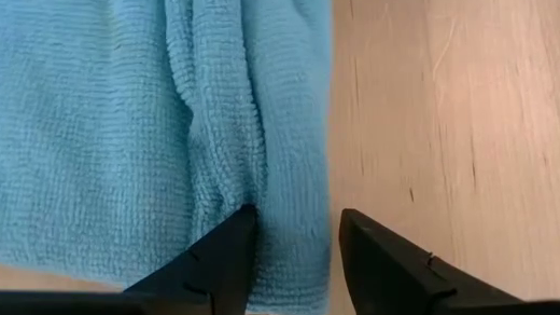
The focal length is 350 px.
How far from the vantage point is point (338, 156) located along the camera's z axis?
0.101 meters

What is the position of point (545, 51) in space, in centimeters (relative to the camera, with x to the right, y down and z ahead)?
(8.4, -3.4, 11.5)

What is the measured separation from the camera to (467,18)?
0.113 m

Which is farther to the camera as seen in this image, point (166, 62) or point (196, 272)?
point (166, 62)

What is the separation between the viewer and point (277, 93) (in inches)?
4.28

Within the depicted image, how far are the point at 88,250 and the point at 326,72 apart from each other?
93mm

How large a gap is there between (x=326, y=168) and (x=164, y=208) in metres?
0.052

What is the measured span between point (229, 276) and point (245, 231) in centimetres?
1.7

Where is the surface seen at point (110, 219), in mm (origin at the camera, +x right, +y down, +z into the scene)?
(-53, 19, 106)

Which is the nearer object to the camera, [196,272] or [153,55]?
[196,272]

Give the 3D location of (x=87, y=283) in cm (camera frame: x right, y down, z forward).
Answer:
(-6.2, 4.0, 10.7)

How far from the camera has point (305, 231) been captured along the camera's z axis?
0.336 ft

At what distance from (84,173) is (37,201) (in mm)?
17

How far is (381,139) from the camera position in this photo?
0.103 metres

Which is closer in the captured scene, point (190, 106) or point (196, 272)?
point (196, 272)

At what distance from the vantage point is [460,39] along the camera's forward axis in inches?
4.39

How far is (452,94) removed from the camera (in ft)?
0.355

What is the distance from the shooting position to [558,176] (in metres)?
0.108

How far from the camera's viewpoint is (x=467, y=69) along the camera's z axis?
0.110 metres

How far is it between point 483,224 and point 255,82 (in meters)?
0.080

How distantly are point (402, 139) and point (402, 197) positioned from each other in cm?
1.7
